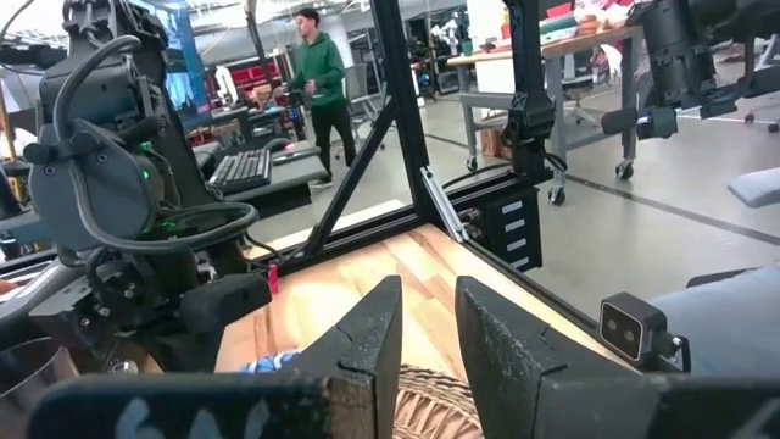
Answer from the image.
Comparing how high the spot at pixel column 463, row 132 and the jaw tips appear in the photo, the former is higher.
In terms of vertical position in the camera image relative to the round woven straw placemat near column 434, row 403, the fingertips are further up.
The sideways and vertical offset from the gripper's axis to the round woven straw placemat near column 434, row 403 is 0.026 m right and 0.219 m down.
